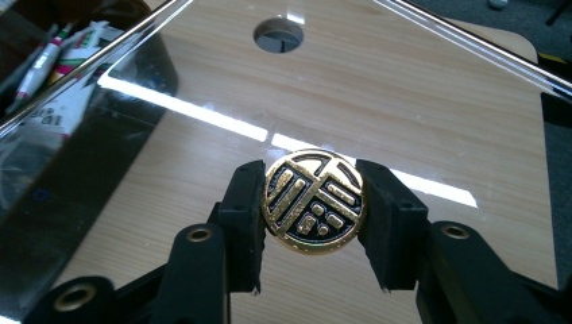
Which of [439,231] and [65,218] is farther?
[65,218]

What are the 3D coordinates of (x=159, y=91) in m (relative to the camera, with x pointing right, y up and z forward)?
(-0.104, 0.058, 0.241)

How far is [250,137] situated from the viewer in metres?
0.24

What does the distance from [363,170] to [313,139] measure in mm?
150

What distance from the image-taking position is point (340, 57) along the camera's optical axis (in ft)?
0.92

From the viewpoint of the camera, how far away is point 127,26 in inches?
9.37

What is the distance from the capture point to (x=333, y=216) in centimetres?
8.5

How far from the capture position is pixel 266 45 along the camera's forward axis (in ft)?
0.94

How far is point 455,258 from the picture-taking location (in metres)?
0.06

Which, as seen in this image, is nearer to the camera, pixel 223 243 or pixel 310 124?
pixel 223 243

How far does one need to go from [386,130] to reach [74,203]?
0.23 metres

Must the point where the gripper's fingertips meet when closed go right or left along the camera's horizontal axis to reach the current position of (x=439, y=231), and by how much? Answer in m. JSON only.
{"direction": "right", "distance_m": 0.027}

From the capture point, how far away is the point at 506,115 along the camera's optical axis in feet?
0.84

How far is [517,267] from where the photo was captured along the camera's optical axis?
202 millimetres

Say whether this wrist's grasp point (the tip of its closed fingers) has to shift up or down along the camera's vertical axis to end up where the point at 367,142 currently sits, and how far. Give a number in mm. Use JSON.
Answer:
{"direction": "up", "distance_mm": 22}

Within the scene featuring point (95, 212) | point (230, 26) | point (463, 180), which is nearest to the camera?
point (95, 212)

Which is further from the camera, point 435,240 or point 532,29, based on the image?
point 532,29

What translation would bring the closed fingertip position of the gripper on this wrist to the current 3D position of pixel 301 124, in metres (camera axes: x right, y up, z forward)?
(0.005, 0.037, 0.134)

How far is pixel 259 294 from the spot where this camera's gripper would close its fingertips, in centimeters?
11.4

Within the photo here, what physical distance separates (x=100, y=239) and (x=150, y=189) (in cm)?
4.6

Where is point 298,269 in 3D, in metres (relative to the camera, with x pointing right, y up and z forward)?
(0.009, -0.072, 0.198)

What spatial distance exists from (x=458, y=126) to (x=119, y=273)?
0.932ft

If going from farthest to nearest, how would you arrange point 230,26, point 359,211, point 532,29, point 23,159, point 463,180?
point 532,29, point 230,26, point 463,180, point 23,159, point 359,211

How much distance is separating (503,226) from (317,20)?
0.25m

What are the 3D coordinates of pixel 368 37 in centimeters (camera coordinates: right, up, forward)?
(8.3, 12.5, 29.2)

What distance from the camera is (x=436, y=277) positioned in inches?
2.55

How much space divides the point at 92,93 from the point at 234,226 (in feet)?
0.59
